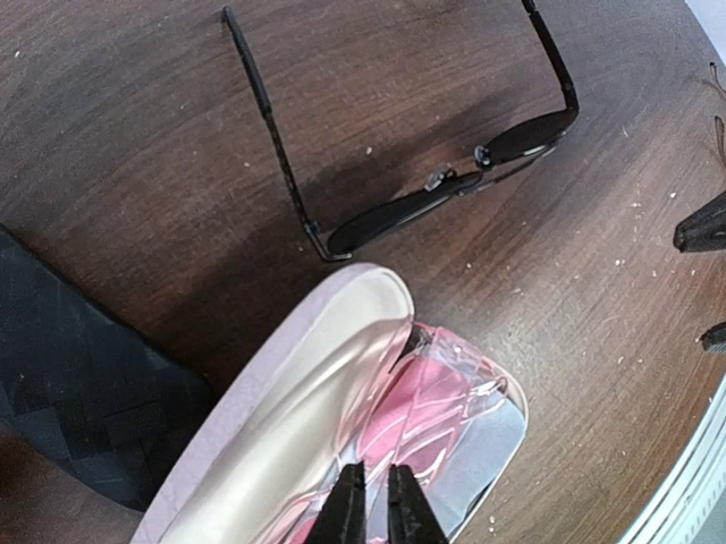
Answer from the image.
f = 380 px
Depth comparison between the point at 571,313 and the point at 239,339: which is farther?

point at 571,313

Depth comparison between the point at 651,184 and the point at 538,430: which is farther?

point at 651,184

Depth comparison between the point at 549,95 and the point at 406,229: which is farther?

point at 549,95

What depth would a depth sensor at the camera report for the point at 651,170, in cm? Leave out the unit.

22.6

